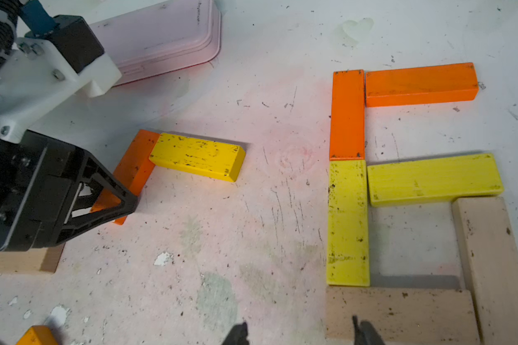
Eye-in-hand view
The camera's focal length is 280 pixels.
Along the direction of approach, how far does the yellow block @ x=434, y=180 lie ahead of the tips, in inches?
4.8 inches.
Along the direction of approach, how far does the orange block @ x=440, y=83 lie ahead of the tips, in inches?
7.3 inches.
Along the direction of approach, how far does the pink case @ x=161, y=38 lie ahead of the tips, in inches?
11.1 inches.
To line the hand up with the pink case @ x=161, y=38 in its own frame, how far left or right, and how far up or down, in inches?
Left by 6.0 inches, up by 3.0 inches.
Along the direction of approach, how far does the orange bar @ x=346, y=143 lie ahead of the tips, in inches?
6.2 inches.
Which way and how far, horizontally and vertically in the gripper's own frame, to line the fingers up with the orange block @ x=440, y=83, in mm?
Right by 123 millimeters, up by 46 millimeters.
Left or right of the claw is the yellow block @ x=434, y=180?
Right.
